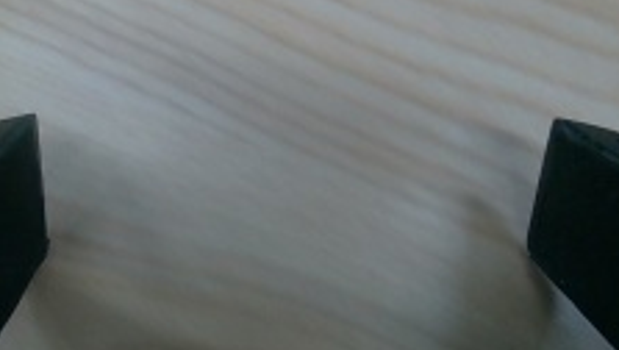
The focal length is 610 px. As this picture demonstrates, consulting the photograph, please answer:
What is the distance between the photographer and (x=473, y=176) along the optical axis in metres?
0.11

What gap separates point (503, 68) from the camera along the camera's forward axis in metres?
0.12

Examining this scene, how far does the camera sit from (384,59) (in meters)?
0.12

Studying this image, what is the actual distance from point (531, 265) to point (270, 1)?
0.07 m

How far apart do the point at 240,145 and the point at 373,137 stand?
2.5 cm

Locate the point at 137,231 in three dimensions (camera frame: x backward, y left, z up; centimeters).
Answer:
(-10.2, 3.0, -1.0)

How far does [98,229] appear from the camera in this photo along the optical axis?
102 mm

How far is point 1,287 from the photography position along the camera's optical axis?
7.4 cm

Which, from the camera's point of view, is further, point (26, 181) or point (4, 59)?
point (4, 59)

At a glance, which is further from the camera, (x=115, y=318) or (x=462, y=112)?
(x=462, y=112)

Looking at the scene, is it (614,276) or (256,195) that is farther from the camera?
(256,195)

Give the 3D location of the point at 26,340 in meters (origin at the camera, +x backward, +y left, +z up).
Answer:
(-0.093, 0.045, -0.026)

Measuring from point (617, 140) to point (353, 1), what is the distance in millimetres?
60

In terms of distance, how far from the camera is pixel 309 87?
117mm

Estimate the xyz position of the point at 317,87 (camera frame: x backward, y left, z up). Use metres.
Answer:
(-0.117, -0.001, 0.017)

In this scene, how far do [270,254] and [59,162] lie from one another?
0.136ft

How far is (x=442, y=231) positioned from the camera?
109mm

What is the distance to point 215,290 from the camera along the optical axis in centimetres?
10.0

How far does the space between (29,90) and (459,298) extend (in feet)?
0.28

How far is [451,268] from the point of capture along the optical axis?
10.7cm

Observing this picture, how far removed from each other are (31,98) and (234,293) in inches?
2.11
